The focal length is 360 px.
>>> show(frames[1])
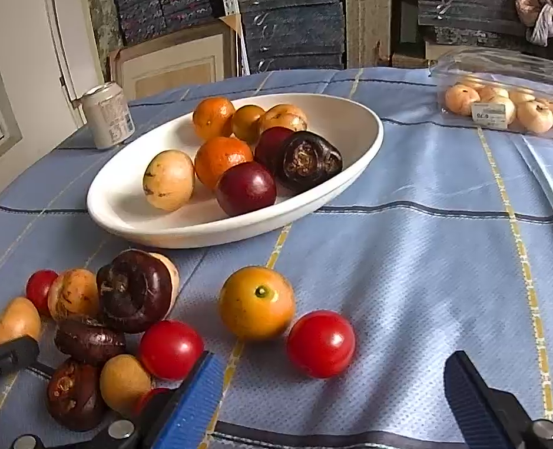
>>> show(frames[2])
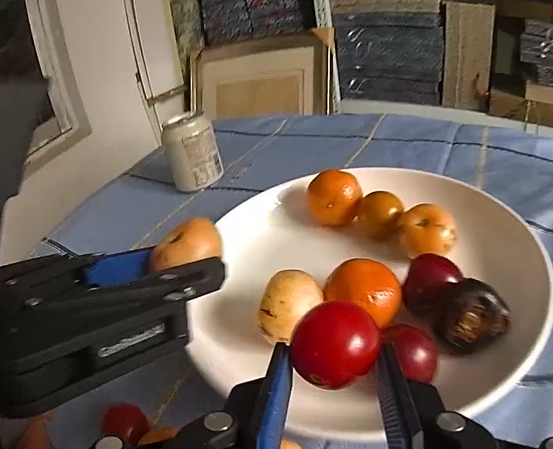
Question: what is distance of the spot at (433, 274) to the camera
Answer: about 19.6 cm

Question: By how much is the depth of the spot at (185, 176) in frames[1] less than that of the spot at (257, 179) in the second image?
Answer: 17.8 cm

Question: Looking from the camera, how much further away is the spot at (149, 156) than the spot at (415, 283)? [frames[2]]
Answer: about 38.4 cm

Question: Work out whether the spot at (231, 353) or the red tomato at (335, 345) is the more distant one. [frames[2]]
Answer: the spot at (231, 353)

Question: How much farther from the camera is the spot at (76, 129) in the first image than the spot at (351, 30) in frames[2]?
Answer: 24.7 cm

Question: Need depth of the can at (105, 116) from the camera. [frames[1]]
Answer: about 45.5 cm

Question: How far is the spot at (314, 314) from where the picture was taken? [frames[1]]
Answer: about 15.6 cm

